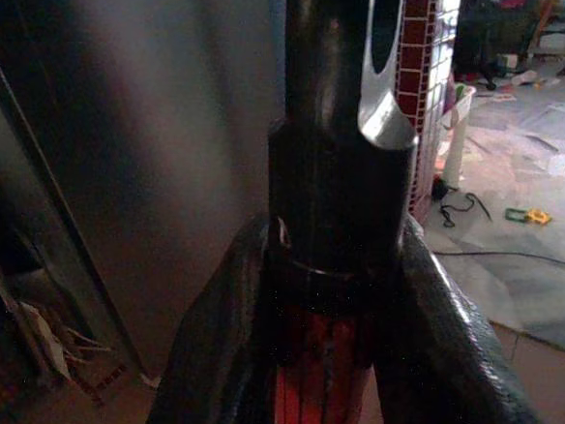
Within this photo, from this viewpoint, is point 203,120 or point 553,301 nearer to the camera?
point 203,120

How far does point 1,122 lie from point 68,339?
536 millimetres

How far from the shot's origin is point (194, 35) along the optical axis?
0.72 meters

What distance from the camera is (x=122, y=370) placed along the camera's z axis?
942 mm

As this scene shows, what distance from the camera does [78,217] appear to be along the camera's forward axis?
0.64 m

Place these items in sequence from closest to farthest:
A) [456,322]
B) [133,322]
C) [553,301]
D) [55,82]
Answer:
[456,322] → [55,82] → [133,322] → [553,301]

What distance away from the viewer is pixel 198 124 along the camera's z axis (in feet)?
2.57

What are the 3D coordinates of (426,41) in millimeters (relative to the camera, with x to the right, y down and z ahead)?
(280, -332, 757)

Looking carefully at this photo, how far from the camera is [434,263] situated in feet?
0.23

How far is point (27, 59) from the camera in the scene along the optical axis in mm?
523

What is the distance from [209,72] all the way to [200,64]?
2.7cm

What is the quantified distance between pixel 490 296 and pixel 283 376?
3.772 ft

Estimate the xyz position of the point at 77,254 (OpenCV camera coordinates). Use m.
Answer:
(-0.348, 0.072, 0.683)

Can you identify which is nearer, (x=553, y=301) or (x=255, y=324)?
(x=255, y=324)

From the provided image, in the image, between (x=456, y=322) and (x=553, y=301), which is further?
(x=553, y=301)

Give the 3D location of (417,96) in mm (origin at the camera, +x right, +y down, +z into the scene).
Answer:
(285, -244, 822)

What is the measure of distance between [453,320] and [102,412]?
3.407ft

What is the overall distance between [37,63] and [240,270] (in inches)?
23.59

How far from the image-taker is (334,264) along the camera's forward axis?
6.3 cm

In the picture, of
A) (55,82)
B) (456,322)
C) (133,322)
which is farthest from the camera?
(133,322)

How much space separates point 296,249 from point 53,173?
2.071 ft

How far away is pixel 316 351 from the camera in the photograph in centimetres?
7.4

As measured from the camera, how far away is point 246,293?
6.4cm
